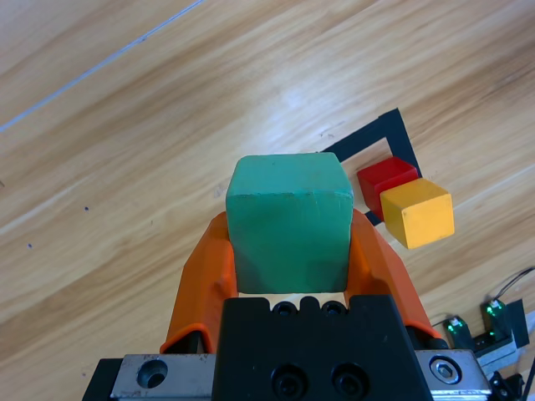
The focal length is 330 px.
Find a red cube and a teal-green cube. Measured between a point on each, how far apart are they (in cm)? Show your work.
Red cube: at (393, 171), depth ≈ 29.0 cm
Teal-green cube: at (288, 200), depth ≈ 11.1 cm
Gap across the image ≈ 10.8 cm
Depth gap = 29.0 − 11.1 = 17.9 cm
Distance = √(gap across the image² + depth gap²) = √(10.8² + 17.9²) = 20.9 cm
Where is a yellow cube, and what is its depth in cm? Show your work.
Pixel: (416, 206)
Opposite edges: (385, 224), (451, 201)
Span in pixels = √((451 − 385)² + (224 − 201)²) = 70 px
True span ≈ 5.5 cm
Depth = focal length × true span ÷ span in pixels = 330 × 5.5 ÷ 70 = 25.9 cm
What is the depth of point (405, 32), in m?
0.276
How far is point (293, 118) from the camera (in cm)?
29.2
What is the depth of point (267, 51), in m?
0.269
